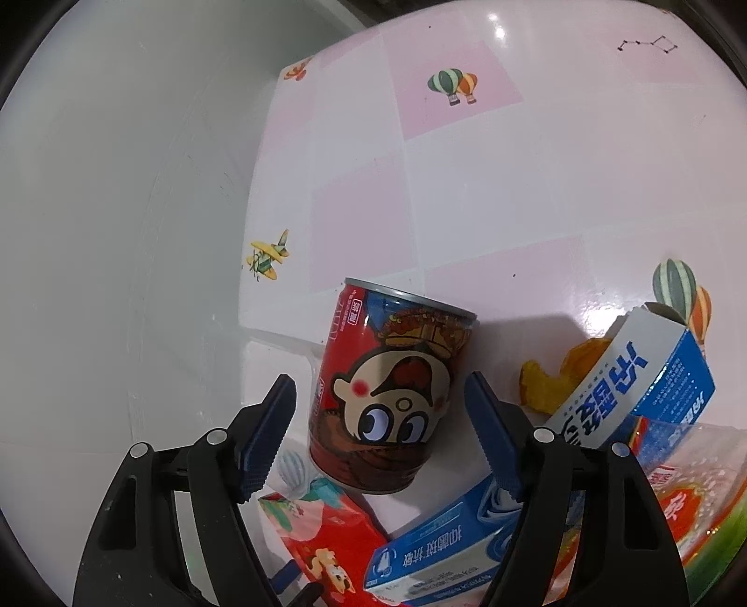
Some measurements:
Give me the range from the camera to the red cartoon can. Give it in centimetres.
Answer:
approximately 9 cm
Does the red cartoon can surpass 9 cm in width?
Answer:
no
